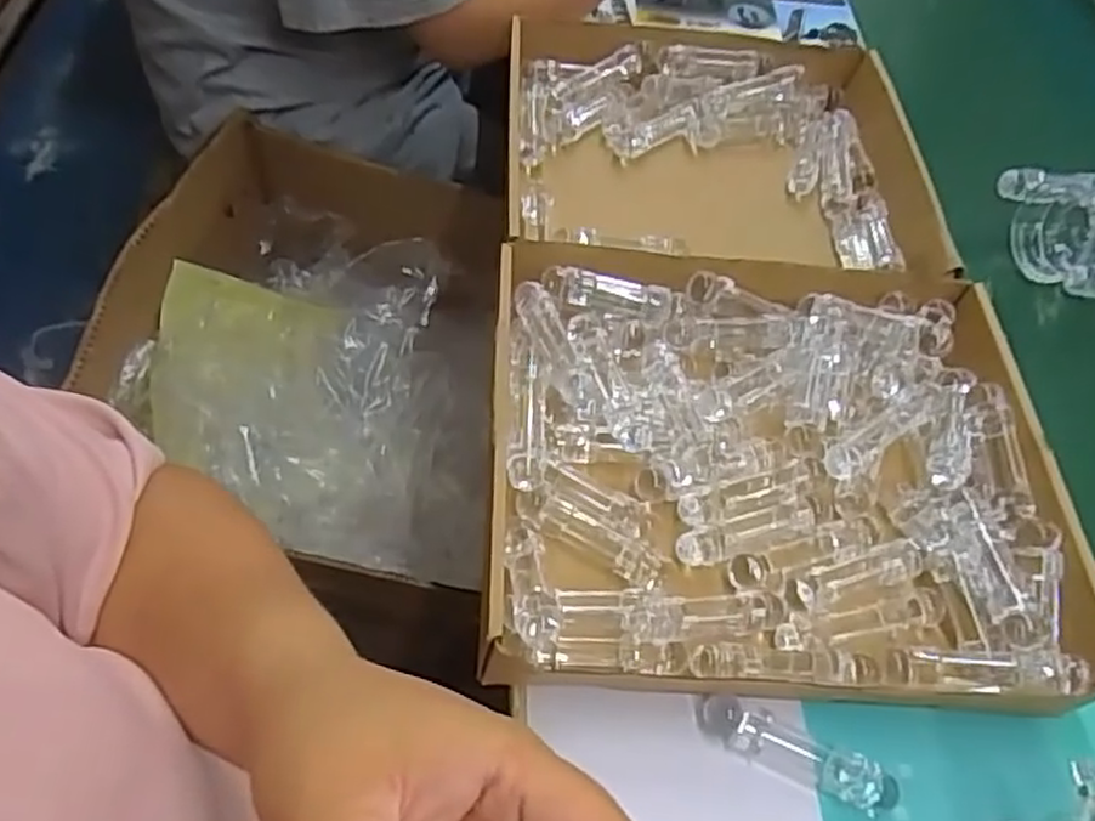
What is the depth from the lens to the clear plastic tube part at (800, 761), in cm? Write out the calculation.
Opposite edges: (695, 705), (898, 800)
Physical size across the view ≈ 11.0 cm
Size in the image = √((898 - 695)² + (800 - 705)²) = 224 px
Focal length ≈ 870 px
Depth = focal length · physical size / size in the image = 870 · 11.0 / 224 = 42.7 cm
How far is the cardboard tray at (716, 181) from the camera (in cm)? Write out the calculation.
Opposite edges: (510, 127), (925, 163)
Physical size across the view ≈ 32.9 cm
Size in the image = √((925 - 510)² + (163 - 127)²) = 417 px
Depth = focal length · physical size / size in the image = 870 · 32.9 / 417 = 68.6 cm
